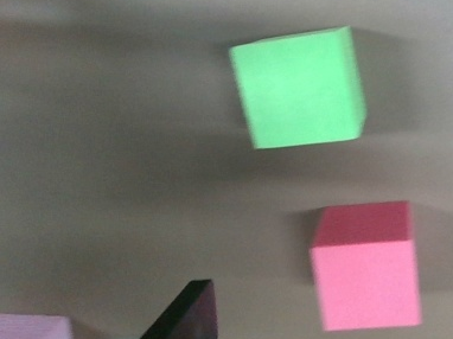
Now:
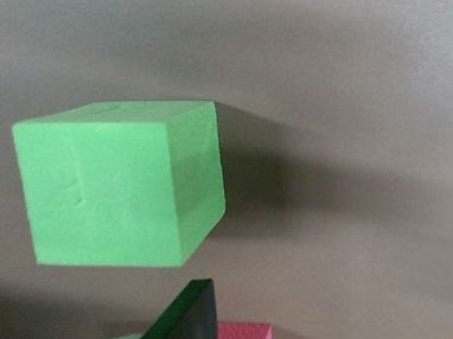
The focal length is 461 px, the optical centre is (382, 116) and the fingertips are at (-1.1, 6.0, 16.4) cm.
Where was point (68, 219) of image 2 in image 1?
[273, 113]
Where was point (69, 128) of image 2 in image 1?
[268, 45]
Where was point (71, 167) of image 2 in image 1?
[273, 74]
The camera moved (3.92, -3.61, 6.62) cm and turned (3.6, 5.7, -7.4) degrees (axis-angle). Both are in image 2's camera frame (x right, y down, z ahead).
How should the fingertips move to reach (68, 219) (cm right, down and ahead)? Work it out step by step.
In image 1: (273, 113)
Lens distortion: small
Corrected for the turn = (273, 113) rotated by (-3.6, -5.7, 7.4) degrees = (223, 125)
Shift in x = 223 - 68 = 155 px
Pixels from centre = 223 - 382 = -159 px
Depth = (focal length * move right - pixels from centre * move ahead) / shift = (461 * 3.92 - (-159) * 6.62) / 155 = (1807.12 - (-1052.58)) / 155 = 2859.7 / 155 = 18.4 cm
Right of the camera: about -12.7 cm
Down from the camera: about 4.2 cm
Offset = (right, down, depth) - fingertips = (-12.7, 4.2, 18.4) - (-1.1, 6.0, 16.4) = (-11.6, -1.8, 2.0) cm
If I closed now, would that point be between the fingertips? no
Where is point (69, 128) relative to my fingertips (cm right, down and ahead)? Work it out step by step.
In image 1: (268, 45)
Lens distortion: small
Corrected for the turn = (268, 45) rotated by (-3.6, -5.7, 7.4) degrees = (228, 55)
Shift in x = 228 - 69 = 159 px
Pixels from centre = 228 - 382 = -154 px
Depth = (focal length * move right - pixels from centre * move ahead) / shift = (461 * 3.92 - (-154) * 6.62) / 159 = (1807.12 - (-1019.48)) / 159 = 2826.6 / 159 = 17.8 cm
Right of the camera: about -12.3 cm
Down from the camera: about 0.5 cm
Offset = (right, down, depth) - fingertips = (-12.3, 0.5, 17.8) - (-1.1, 6.0, 16.4) = (-11.2, -5.5, 1.4) cm
If I closed now, would that point be between the fingertips? no
